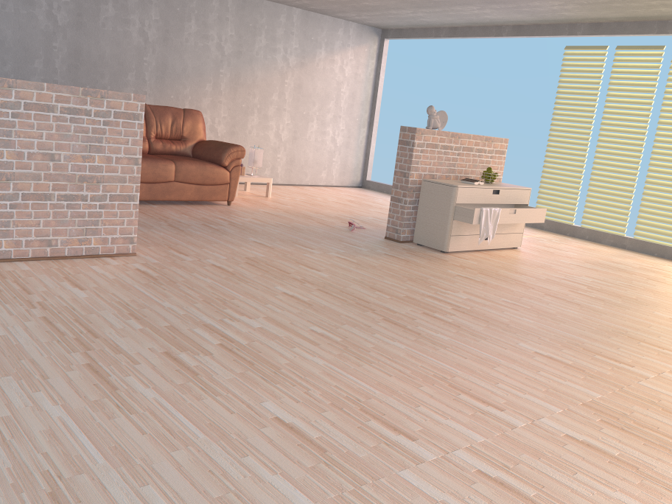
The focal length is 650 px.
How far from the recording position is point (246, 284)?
13.2 feet

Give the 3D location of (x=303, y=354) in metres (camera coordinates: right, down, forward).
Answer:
(-0.14, 0.46, 2.95)

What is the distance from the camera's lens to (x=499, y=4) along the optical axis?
7.12 m

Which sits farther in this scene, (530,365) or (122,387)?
(530,365)

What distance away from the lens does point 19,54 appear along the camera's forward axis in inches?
272

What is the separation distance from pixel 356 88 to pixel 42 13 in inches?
182

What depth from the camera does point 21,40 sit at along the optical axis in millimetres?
6897

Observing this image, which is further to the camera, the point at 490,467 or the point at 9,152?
the point at 9,152

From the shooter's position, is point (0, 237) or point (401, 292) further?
point (401, 292)

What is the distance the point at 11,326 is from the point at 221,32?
6.35 metres

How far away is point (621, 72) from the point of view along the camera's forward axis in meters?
7.36

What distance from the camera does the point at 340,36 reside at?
961 centimetres

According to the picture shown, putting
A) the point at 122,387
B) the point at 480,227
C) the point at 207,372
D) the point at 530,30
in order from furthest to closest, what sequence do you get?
the point at 530,30, the point at 480,227, the point at 207,372, the point at 122,387

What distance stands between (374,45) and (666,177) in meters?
4.86

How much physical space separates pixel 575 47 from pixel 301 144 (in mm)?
3912

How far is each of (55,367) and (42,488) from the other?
32.8 inches

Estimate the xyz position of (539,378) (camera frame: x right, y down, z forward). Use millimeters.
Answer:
(940, 583, 3027)

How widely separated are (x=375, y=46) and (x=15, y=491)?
932cm

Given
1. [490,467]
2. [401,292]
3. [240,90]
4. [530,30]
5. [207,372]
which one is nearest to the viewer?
[490,467]

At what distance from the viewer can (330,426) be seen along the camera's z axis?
7.55ft

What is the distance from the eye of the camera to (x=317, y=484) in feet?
6.33

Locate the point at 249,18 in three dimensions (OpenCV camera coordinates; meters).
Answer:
(-1.14, -3.08, 8.58)

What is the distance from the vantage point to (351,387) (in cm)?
265
